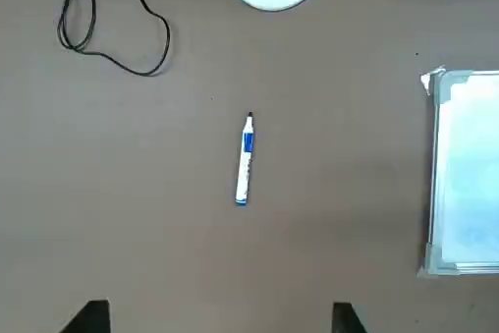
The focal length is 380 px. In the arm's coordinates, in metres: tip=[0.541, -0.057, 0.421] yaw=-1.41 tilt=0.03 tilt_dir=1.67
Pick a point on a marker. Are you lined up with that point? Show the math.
Marker: pixel (249, 132)
Going straight down, the gripper lands at: (250, 183)
Error right in the picture: about -0.001 m
Error up in the picture: about 0.076 m
Picture right, in the arm's axes = (cos(yaw), sin(yaw)) = (cos(-1.41), sin(-1.41)) = (0.160, -0.987)
Picture up, in the arm's axes = (-sin(yaw), cos(yaw)) = (0.987, 0.160)
Move = error right * picture right + error up * picture up = -0.001 * (0.160, -0.987) + 0.076 * (0.987, 0.160) = (0.075, 0.013) m
New position = tip + move = (0.541, -0.057) + (0.075, 0.013) = (0.616, -0.044) m
Distance to move = sqrt(0.075^2 + 0.013^2) = 0.076 m
Lined up (within 0.02 m)? 0.076 >= 0.02, so no
